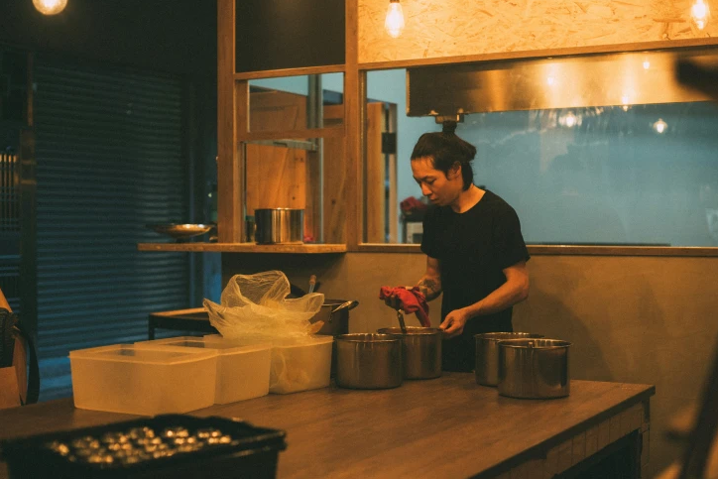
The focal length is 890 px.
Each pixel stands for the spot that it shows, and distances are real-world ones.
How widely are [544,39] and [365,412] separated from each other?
9.05 feet

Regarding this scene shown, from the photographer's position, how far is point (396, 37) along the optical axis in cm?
489

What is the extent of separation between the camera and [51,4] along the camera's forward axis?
3.22 metres

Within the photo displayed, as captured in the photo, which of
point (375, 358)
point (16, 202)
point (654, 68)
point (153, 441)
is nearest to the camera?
point (153, 441)

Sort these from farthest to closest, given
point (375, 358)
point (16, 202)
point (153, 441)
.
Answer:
1. point (16, 202)
2. point (375, 358)
3. point (153, 441)

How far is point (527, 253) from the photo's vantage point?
3465 mm

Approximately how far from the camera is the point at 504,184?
16.0 ft

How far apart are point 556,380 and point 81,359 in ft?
4.35

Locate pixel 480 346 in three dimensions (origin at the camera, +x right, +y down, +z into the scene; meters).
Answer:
(0.38, 0.33, 2.76)

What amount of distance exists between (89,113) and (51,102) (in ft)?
1.26

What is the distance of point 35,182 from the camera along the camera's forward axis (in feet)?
21.7

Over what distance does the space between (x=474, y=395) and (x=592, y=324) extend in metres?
1.91

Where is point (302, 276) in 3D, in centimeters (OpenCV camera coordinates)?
(-33, 21, 518)

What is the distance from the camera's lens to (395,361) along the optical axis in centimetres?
271

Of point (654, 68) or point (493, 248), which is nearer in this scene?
point (493, 248)

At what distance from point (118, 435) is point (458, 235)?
210 cm

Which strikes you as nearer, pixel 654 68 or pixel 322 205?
pixel 654 68

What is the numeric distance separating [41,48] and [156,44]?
120 cm

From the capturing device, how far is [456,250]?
356 centimetres

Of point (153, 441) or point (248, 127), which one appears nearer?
point (153, 441)

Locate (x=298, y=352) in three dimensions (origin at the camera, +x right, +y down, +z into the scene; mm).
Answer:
(-180, 334, 2630)

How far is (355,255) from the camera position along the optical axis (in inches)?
197

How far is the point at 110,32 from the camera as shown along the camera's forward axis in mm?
7235
